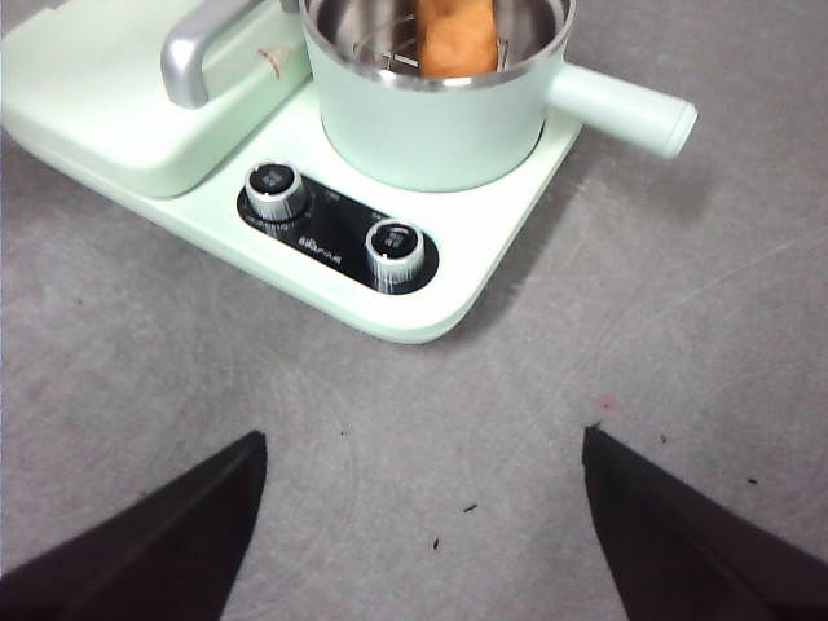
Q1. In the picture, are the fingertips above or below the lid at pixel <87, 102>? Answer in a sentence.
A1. In the picture, the fingertips are below the lid at pixel <87, 102>.

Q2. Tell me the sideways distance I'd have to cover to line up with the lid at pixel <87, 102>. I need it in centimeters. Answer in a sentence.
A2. To be in line with the lid at pixel <87, 102>, the fingertips should slide 21 centimeters left.

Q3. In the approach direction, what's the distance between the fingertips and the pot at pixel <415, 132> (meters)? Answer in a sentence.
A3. Ignoring sideways offset, the pot at pixel <415, 132> is ahead of the fingertips along the gripper's pointing direction by 0.24 meters.

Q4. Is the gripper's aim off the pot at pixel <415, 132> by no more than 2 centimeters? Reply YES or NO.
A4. NO.

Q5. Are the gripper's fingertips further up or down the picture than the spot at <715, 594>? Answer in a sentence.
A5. In the picture, the gripper's fingertips appear further up.

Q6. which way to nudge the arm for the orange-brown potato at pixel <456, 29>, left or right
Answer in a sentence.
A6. To grasp the orange-brown potato at pixel <456, 29>, the jaws have to slide right.

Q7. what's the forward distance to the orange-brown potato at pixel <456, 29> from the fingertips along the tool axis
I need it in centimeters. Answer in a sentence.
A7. The remaining forward travel before the fingers are even with the orange-brown potato at pixel <456, 29> is 26 centimeters.

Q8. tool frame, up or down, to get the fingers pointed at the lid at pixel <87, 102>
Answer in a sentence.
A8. To aim directly at the lid at pixel <87, 102>, the end effector must shift, in its own frame, up.

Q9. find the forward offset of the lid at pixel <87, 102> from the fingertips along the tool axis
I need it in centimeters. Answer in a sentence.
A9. The lid at pixel <87, 102> lies ahead of the gripper tips, along the gripper axis, by 28 centimeters.

